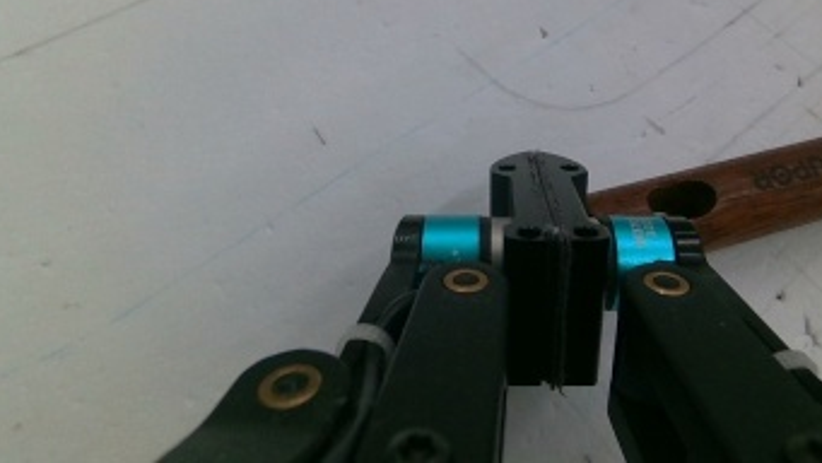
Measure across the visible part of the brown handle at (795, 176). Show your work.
True size ≈ 1.7 cm
Opposite edges: (788, 145), (807, 223)
Apparent size = √((807 − 788)² + (223 − 145)²) = 80 px
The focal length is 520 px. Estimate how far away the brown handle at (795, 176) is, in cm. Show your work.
Depth = focal length × true size / apparent size = 520 × 1.7 / 80 = 11.1 cm
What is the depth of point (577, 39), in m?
0.141
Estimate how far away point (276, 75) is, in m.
0.129
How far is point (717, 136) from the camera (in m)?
0.130
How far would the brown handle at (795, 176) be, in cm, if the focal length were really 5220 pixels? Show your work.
Depth = focal length × true size / apparent size = 5220 × 1.7 / 80 = 110.9 cm
